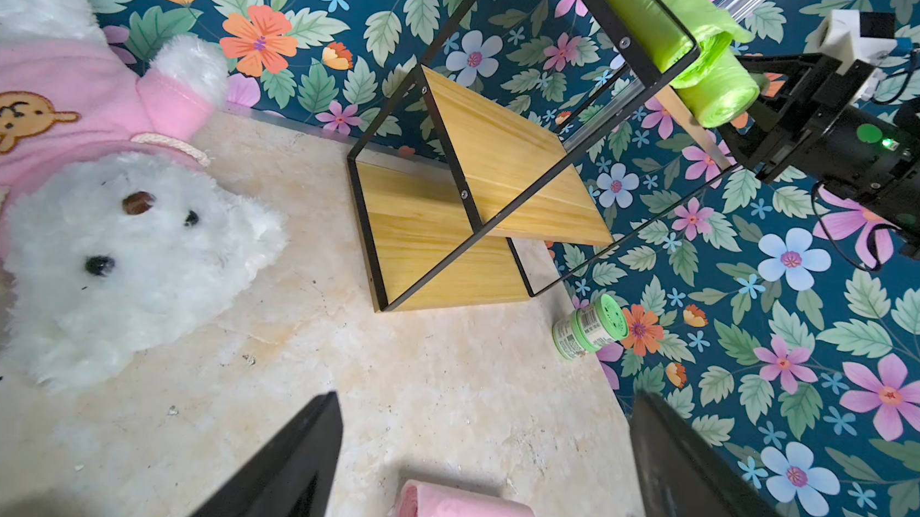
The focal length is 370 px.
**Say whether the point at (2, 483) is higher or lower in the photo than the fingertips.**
lower

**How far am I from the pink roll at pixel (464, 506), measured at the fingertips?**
roughly 29.4 cm

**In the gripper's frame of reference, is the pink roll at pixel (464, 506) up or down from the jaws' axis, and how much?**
down: 27.2 cm

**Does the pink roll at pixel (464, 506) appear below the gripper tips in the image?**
yes

